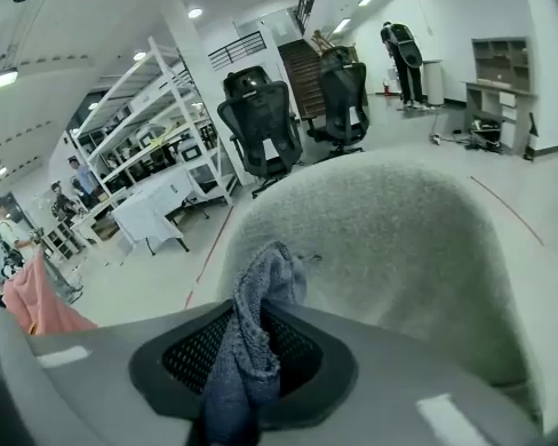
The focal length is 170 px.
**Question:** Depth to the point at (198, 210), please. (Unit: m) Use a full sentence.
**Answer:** Relative to the camera, the point at (198, 210) sits at a depth of 2.10 m.

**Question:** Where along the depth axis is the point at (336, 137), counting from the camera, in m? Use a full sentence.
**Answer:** From where the picture was taken, the point at (336, 137) is about 1.48 m away.

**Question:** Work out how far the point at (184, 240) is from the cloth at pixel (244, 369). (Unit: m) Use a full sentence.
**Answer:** The segment joining the point at (184, 240) and the cloth at pixel (244, 369) has a length of 1.82 m.

